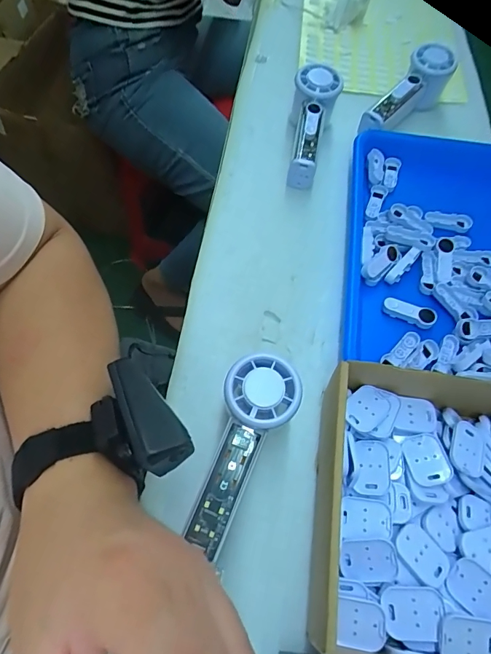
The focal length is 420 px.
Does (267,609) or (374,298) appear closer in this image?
(267,609)

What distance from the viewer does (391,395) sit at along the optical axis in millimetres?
339

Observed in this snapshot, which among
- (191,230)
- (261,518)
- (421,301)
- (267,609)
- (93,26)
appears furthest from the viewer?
(191,230)

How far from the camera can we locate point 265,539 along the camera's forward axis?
33.3 centimetres

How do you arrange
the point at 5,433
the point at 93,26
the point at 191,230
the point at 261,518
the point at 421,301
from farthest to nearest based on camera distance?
the point at 191,230
the point at 93,26
the point at 421,301
the point at 261,518
the point at 5,433

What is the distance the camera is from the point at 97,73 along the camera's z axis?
2.606 ft

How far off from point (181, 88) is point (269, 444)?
781 millimetres

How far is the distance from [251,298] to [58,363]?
191mm

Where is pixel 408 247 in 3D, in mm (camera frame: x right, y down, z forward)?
(169, -82, 434)

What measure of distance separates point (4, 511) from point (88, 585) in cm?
14.0

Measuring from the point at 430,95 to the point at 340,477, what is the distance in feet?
1.630

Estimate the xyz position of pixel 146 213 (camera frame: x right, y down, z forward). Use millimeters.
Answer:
(-278, -321, 1180)

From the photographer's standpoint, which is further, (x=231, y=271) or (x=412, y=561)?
(x=231, y=271)

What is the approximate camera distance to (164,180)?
0.896 meters

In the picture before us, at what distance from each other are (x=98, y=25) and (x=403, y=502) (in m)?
0.864

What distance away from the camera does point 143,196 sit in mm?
1153

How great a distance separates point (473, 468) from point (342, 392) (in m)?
0.116

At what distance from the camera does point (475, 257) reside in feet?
1.456

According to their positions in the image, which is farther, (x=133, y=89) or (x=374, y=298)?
(x=133, y=89)

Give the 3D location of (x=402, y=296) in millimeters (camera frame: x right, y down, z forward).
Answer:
(156, -31, 417)

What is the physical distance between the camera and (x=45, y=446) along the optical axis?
0.757 feet

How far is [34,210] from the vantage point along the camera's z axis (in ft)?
1.005

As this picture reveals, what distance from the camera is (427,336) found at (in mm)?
397
